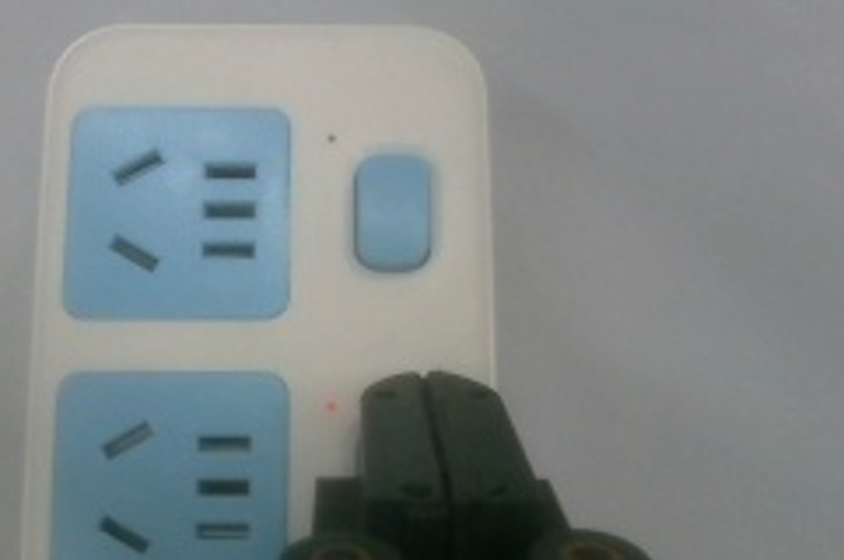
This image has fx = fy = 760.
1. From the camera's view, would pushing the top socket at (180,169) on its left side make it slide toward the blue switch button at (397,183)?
Yes.
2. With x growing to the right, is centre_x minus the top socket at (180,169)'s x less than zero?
No.
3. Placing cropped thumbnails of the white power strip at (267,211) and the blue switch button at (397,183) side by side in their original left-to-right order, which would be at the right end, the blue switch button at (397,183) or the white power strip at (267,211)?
The blue switch button.
